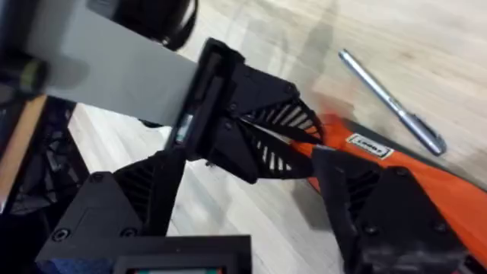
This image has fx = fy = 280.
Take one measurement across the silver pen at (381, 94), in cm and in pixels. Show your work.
Real size ~ 14.1 cm
Edges: (338, 55), (444, 151)
Apparent size = sqrt((444 - 338)**2 + (151 - 55)**2) = 143 px
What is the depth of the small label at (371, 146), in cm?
23.3
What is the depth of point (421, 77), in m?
0.265
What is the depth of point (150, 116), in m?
0.206
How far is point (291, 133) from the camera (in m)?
0.231
